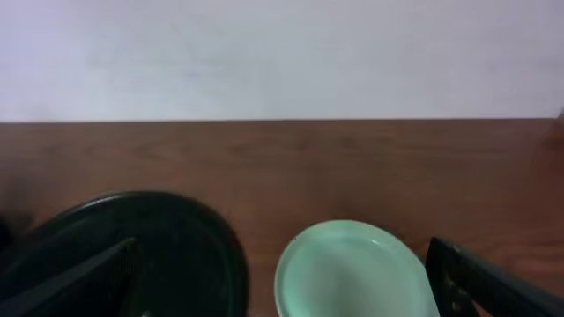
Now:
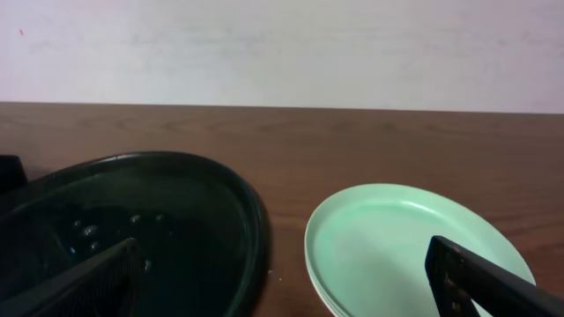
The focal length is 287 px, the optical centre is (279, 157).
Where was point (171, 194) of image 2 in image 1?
[157, 237]
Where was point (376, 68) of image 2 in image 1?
[337, 85]
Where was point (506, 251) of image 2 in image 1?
[426, 282]
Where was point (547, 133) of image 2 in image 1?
[479, 144]
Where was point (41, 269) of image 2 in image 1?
out of view
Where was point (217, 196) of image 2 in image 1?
[198, 237]
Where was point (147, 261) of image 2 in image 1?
[146, 311]
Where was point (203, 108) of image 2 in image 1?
[173, 125]
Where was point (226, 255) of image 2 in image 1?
[212, 299]
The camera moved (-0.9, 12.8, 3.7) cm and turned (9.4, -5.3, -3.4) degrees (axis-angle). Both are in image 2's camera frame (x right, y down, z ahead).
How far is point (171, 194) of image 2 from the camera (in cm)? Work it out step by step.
Same point in image 1: (157, 237)
Lens distortion: small
Corrected for the turn = (157, 237) rotated by (-9.4, 5.3, 3.4) degrees = (175, 280)
Parallax in y = 280 − 194 = 86 px
Pixels from centre = 280 − 157 = 123 px
Depth = (focal length × move down − pixels from centre × move ahead) / parallax = (287 × 12.8 − 123 × 3.7) / 86 = (3673.6 − 455.1) / 86 = 3218.5 / 86 = 37.4 cm
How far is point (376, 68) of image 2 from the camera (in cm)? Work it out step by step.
Same point in image 1: (337, 85)
Lens distortion: small
Corrected for the turn = (337, 85) rotated by (-9.4, 5.3, 3.4) degrees = (366, 137)
Parallax in y = 137 − 68 = 69 px
Pixels from centre = 137 − 157 = -20 px
Depth = (focal length × move down − pixels from centre × move ahead) / parallax = (287 × 12.8 − (-20) × 3.7) / 69 = (3673.6 − (-74)) / 69 = 3747.6 / 69 = 54.3 cm
